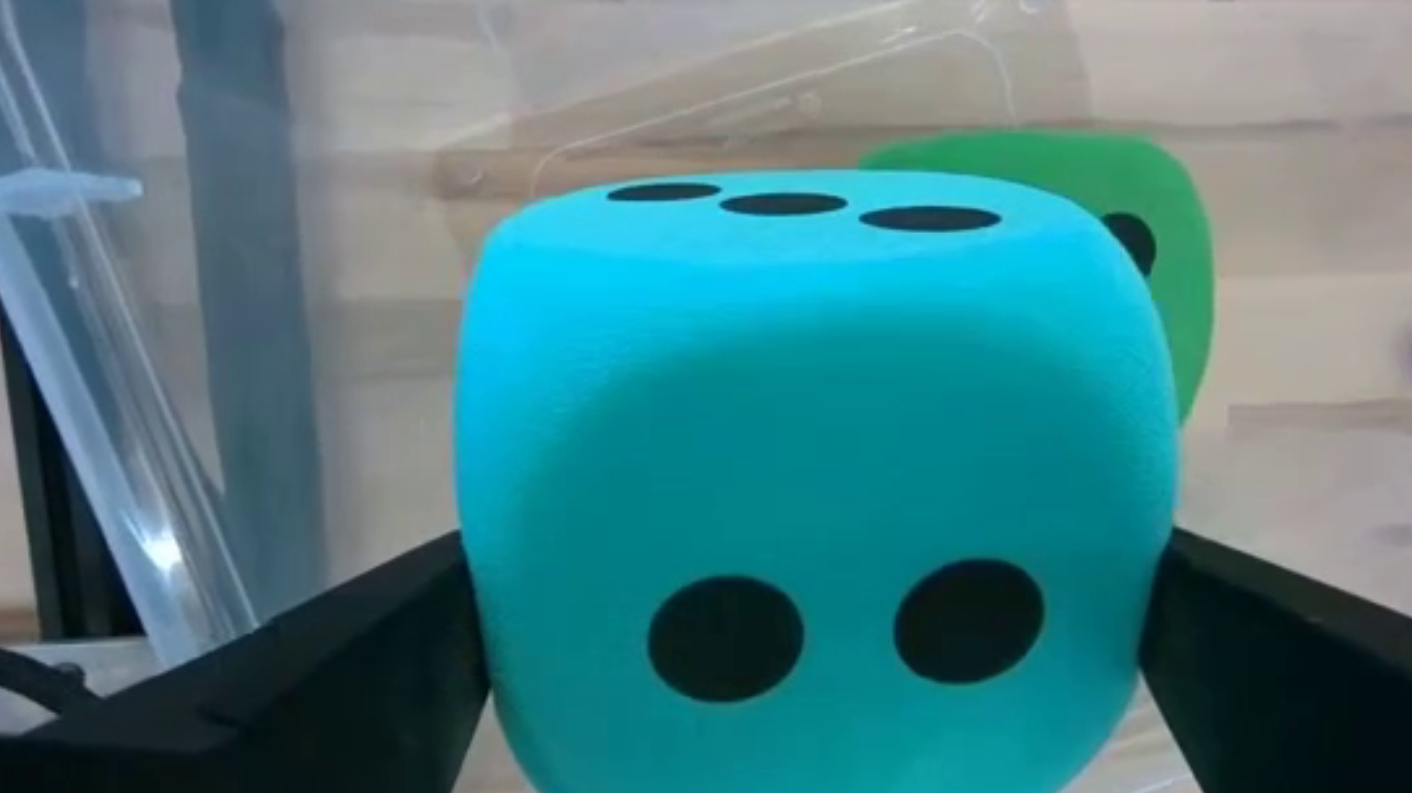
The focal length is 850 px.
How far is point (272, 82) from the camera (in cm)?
24.9
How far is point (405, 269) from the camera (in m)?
0.259
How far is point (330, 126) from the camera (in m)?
0.252
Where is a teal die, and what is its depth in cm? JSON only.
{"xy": [818, 389], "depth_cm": 7.8}
